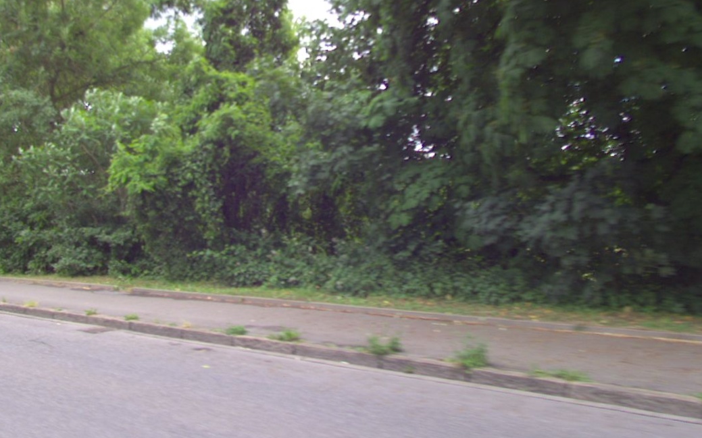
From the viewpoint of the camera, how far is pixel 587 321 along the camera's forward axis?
8699 mm

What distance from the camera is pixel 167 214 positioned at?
14.4 m

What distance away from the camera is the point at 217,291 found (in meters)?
12.4

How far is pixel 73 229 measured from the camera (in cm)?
1617

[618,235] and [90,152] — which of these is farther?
[90,152]

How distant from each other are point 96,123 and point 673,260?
1169 cm

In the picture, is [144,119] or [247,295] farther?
[144,119]

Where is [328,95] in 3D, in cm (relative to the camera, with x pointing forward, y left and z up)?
(1184, 42, 210)

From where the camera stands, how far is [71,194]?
1642 cm

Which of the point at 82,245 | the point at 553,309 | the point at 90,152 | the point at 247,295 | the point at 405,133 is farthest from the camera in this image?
the point at 90,152

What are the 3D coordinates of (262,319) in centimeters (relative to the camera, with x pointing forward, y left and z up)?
(958, 127, -140)

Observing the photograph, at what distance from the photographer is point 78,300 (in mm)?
11998

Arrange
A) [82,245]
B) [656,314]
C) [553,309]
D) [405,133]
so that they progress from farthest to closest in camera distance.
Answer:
[82,245] > [405,133] > [553,309] > [656,314]

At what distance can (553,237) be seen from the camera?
10.2 m

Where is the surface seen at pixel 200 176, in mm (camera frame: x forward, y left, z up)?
(14044, 3208, 880)

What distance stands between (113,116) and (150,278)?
3850 millimetres

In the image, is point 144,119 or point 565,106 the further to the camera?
point 144,119

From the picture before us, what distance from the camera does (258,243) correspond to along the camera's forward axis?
14.9 meters

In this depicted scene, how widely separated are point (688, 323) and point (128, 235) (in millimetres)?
12059

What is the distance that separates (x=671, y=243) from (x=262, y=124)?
23.1ft

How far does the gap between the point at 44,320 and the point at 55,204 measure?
22.4 feet

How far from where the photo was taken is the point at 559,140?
10.0m

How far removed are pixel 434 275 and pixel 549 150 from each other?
286 centimetres
